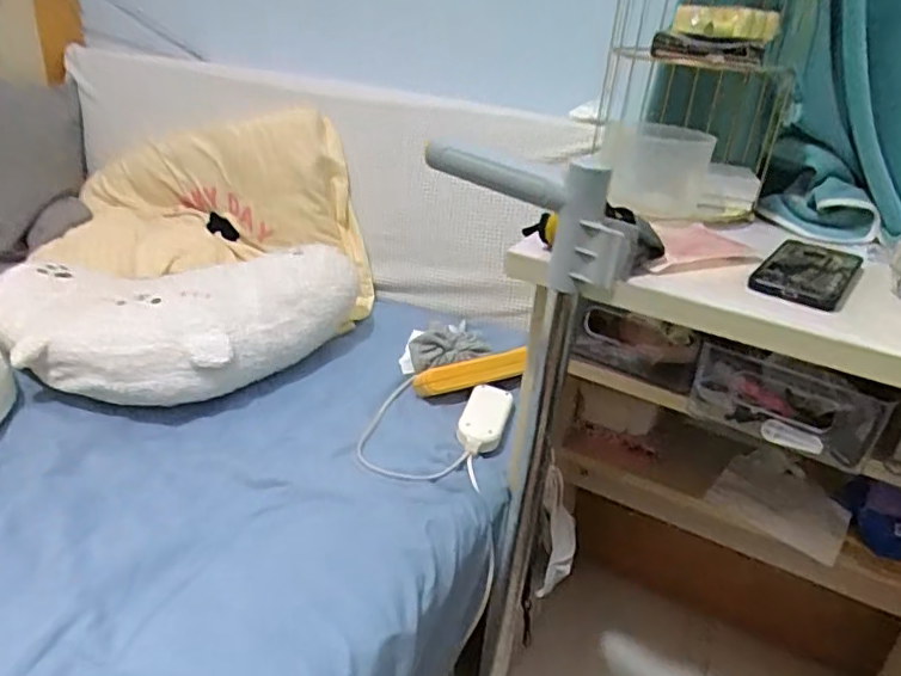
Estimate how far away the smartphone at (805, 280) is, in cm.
63.0
